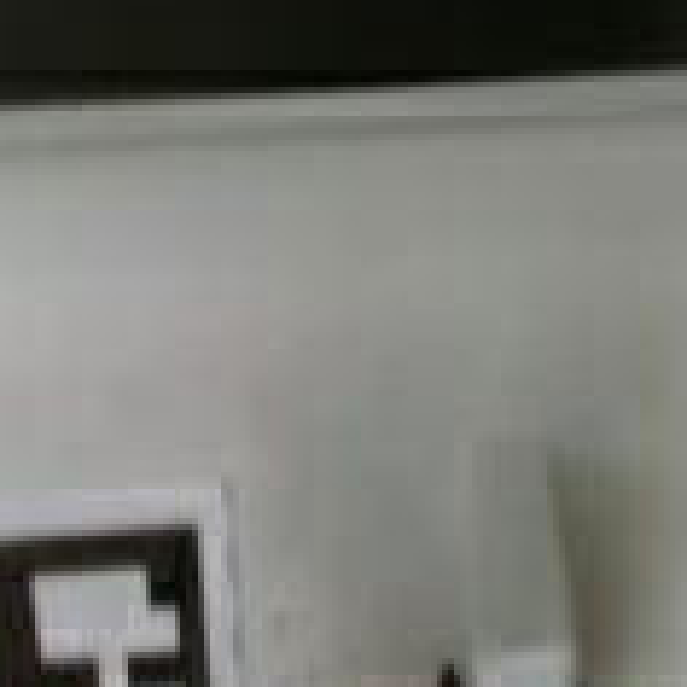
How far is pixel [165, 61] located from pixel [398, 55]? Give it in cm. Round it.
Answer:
Looks like 3 cm.
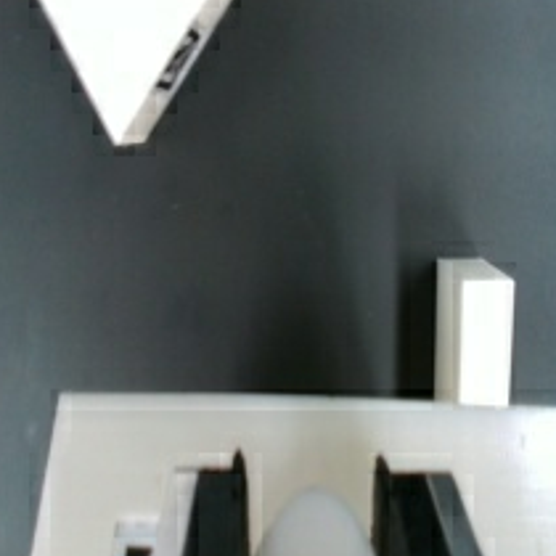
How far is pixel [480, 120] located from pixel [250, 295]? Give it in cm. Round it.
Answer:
Looks like 11 cm.
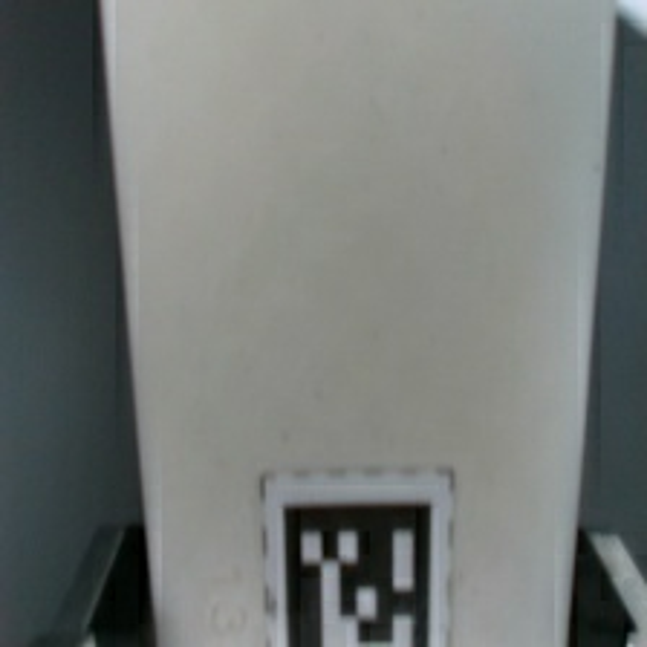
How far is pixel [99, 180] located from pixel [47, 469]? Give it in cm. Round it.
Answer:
Looks like 6 cm.
